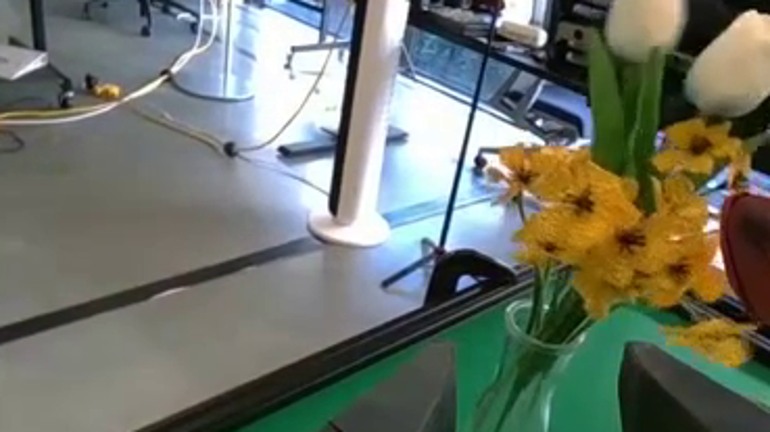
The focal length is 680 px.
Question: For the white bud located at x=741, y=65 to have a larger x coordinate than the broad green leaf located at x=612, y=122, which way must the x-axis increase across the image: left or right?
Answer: right

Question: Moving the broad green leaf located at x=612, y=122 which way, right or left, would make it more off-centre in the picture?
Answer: right

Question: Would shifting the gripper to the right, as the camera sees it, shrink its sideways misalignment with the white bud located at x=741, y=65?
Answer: yes

